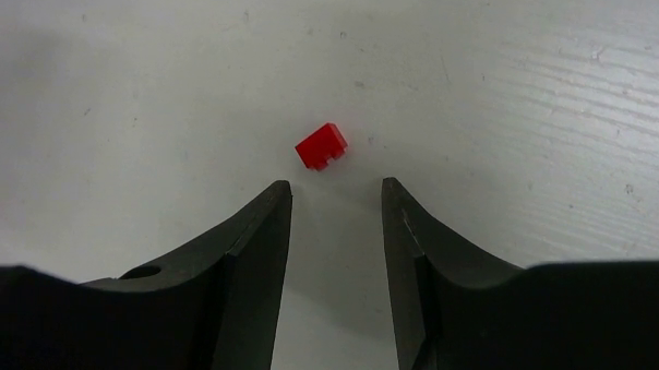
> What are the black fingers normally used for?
Gripping and picking up objects
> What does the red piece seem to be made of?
The red piece seems to be made of plastic.
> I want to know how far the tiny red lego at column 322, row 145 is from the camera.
Approximately 6.2 inches
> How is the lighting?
Dim, with a soft glare
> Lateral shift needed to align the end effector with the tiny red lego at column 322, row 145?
Left by 0.2 inches
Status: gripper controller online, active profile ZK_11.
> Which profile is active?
The active profile is ZK_11.
